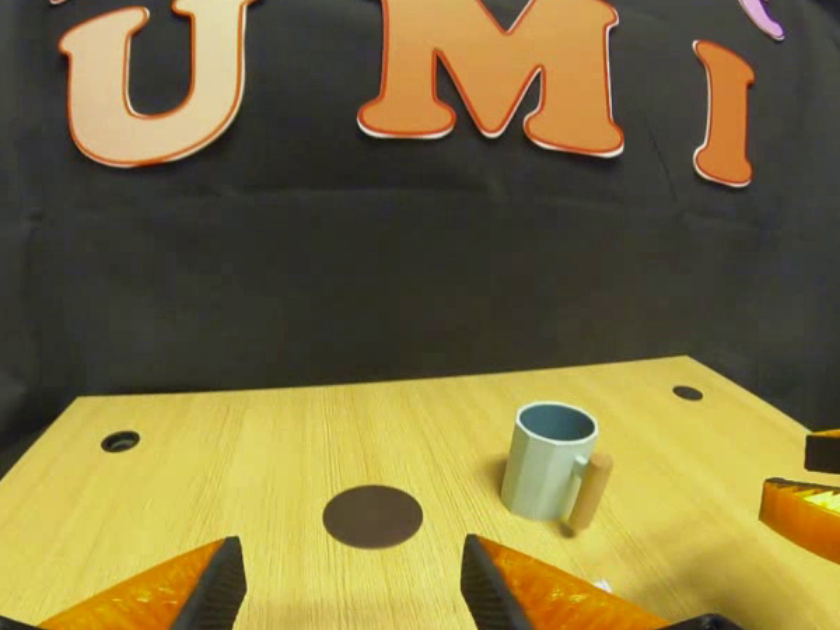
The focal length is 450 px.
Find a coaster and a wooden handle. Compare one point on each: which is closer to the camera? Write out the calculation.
Coaster: pixel (373, 517), depth ≈ 38.4 cm
Wooden handle: pixel (588, 492), depth ≈ 30.3 cm
Comparison: 30.3 < 38.4
Closer to the camera: wooden handle
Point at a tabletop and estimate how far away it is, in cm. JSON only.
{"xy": [244, 480], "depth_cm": 43.7}
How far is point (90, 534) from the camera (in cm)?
33.9
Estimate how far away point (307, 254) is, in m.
0.564
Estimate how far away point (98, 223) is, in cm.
52.1
